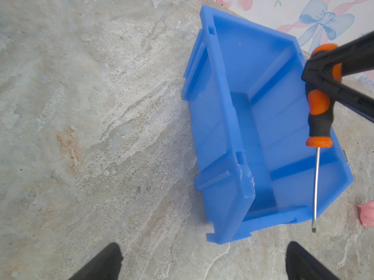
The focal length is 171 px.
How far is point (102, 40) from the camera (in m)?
0.258
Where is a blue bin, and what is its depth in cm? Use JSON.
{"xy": [217, 129], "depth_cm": 18.4}
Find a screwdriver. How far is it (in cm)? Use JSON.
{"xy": [319, 120], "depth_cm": 15.7}
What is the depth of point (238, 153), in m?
0.148
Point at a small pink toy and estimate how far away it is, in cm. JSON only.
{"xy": [370, 213], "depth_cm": 33.4}
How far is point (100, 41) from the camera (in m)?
0.256
